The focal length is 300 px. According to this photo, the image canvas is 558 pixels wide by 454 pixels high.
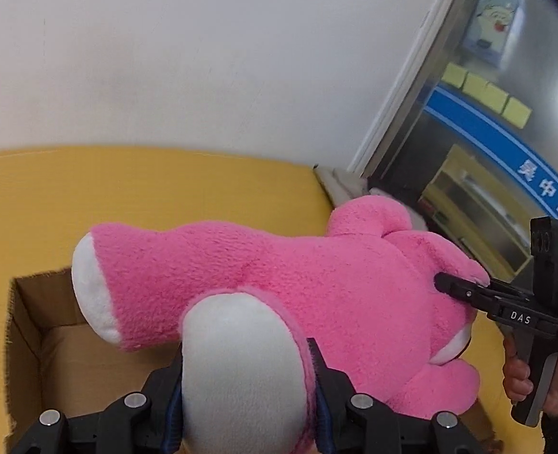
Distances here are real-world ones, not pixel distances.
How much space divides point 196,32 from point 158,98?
16.7 centimetres

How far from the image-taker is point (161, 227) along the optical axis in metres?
0.448

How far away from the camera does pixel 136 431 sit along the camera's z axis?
5.9cm

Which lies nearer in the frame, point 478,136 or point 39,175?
point 39,175

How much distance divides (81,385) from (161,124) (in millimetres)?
555

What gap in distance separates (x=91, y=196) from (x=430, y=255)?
0.505 metres

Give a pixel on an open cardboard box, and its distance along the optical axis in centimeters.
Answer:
(26, 318), 19.2 centimeters

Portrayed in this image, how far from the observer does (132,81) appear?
50.1cm

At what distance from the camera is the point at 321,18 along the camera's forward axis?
587 mm

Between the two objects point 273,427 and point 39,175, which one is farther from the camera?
point 39,175

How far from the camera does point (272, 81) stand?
2.152 ft

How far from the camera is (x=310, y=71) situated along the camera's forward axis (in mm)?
681

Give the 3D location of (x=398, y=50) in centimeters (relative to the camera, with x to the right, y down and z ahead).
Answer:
(37.6, -55.0, 73.6)

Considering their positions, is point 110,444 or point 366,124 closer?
point 110,444

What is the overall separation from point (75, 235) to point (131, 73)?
354 mm

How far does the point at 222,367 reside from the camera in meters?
0.080

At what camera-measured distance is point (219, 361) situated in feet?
0.265

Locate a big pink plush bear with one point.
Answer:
(284, 279)

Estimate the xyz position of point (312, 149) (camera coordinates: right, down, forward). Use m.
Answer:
(0.103, -0.233, 0.860)
